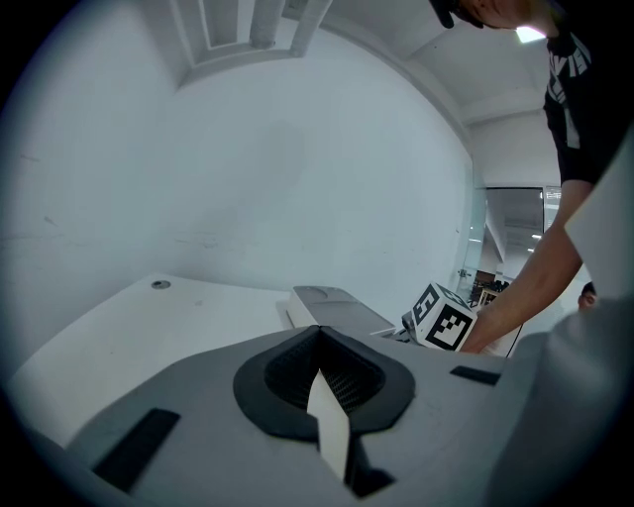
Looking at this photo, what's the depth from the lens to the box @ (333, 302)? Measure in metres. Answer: 0.405 m
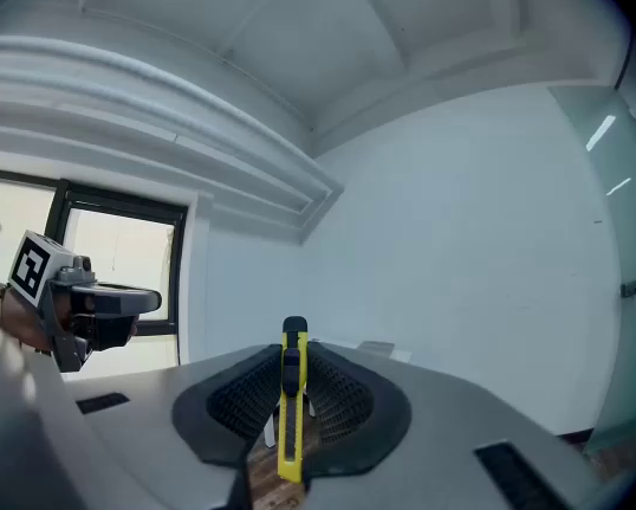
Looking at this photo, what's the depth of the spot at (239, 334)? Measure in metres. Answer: 1.128 m
